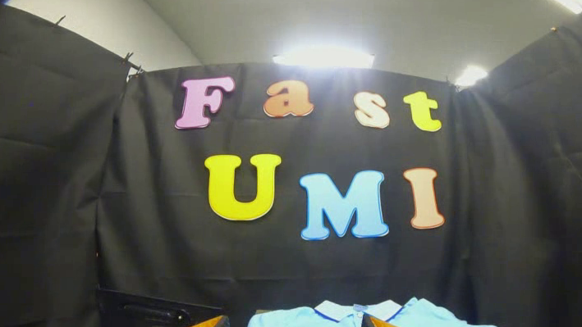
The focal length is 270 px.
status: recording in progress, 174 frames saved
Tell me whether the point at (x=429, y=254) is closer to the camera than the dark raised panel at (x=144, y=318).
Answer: No.
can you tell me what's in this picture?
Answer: colorful cutout letters spelling "fast umi" hang on a black cloth backdrop under bright ceiling lights, with some light blue clothing at the bottom edge.
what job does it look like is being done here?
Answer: probably handling or folding clothes
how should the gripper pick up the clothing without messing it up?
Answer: pinch the fabric gently and lift it slowly so it doesn't wrinkle or snag.
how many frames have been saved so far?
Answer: 174 frames
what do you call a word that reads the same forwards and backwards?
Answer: it's called a palindrome, like "level".
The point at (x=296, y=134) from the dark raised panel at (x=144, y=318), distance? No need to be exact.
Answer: 980mm.
